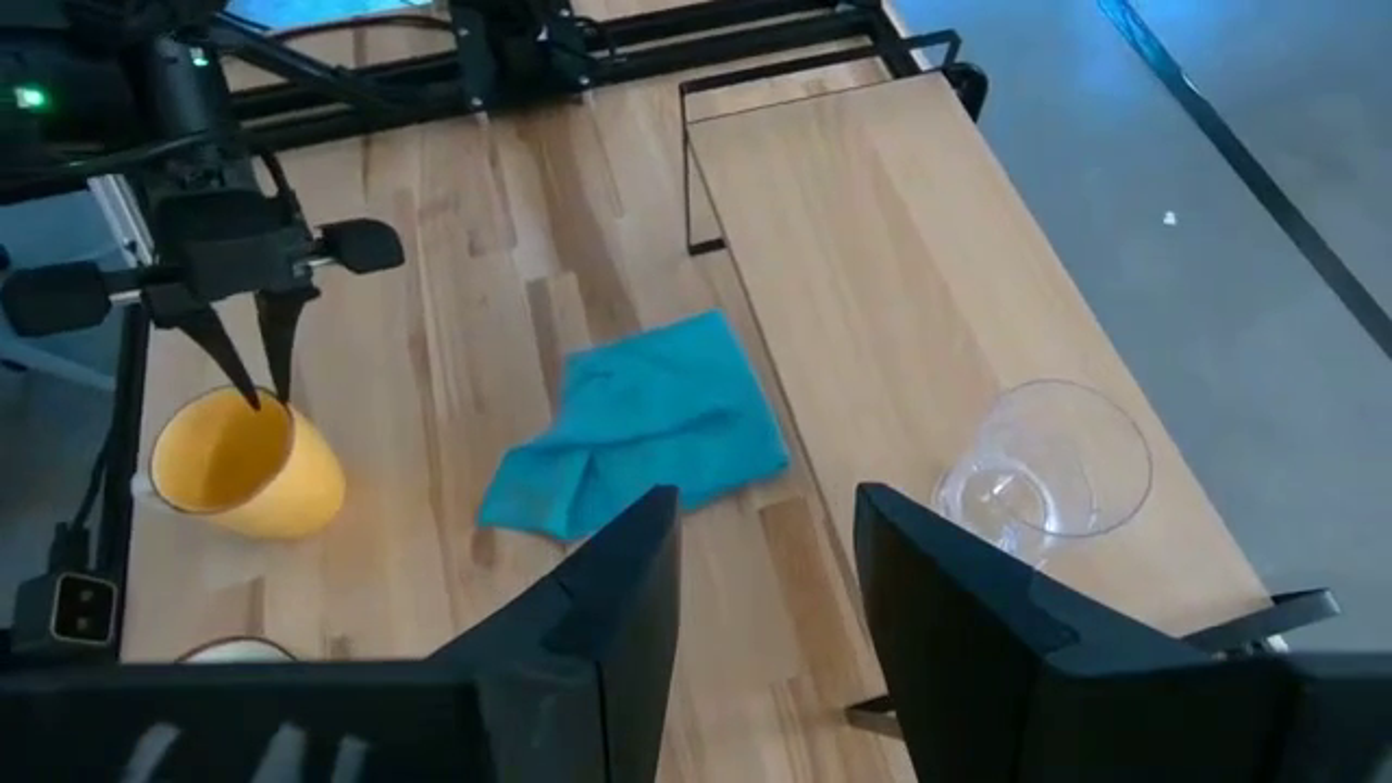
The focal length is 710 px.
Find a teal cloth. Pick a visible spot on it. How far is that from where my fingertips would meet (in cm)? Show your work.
Where the fingertips would meet: at (777, 513), depth ≈ 10.9 cm
Teal cloth: at (664, 420), depth ≈ 53.7 cm
Ahead = object depth − fingertip depth = 53.7 − 10.9 = 42.8 cm
Right of the fingertips ≈ -4.5 cm
Down from the fingertips ≈ 0.2 cm
Total distance = √(ahead² + right² + down²) = √(42.8² + (-4.5)² + 0.2²) = 43.0 cm
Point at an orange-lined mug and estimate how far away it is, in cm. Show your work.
Pixel: (244, 475)
Edges: (225, 528), (271, 394)
Size in the image = √((271 − 225)² + (528 − 394)²) = 142 px
Actual size ≈ 9.0 cm
Distance from the camera = focal length × actual size / size in the image = 710 × 9.0 / 142 = 45.0 cm
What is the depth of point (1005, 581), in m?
0.073
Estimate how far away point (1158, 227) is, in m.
1.744
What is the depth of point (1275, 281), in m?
1.670
